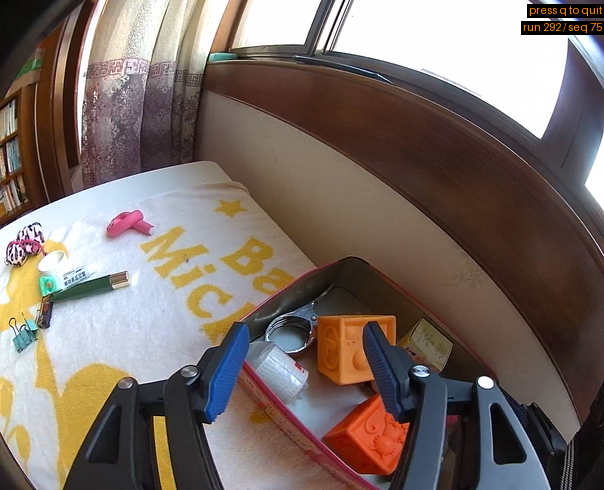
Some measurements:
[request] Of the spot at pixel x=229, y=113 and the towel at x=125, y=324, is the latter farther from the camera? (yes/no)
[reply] No.
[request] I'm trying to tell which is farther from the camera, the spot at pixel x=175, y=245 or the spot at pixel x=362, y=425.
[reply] The spot at pixel x=175, y=245.
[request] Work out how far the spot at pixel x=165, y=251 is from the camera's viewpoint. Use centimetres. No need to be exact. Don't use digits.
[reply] Twenty-seven centimetres.
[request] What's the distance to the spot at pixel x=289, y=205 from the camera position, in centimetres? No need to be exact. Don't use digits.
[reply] Forty-two centimetres.
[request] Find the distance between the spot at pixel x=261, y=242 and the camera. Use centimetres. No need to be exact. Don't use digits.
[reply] Thirty-three centimetres.
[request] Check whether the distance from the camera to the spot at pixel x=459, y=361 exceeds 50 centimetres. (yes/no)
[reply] No.
